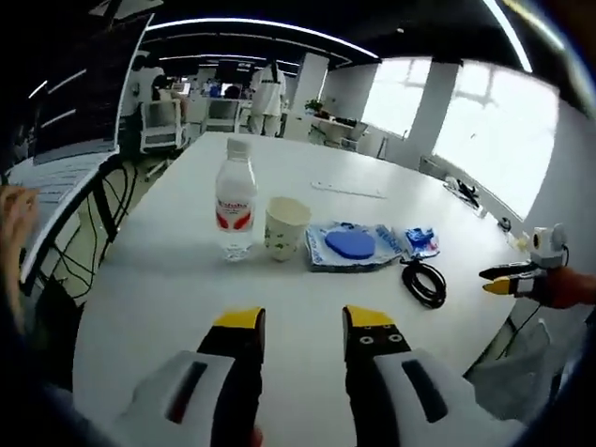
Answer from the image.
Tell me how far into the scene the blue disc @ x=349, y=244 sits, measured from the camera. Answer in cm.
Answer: 36.4
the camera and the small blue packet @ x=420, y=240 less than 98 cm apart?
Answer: Yes.
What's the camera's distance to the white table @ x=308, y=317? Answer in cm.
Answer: 23.9
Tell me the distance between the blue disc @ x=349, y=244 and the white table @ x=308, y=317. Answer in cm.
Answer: 17.2
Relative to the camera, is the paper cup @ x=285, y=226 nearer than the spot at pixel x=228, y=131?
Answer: Yes.
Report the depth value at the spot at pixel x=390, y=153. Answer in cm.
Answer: 176.0
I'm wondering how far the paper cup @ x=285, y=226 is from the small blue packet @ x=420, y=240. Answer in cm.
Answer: 36.2
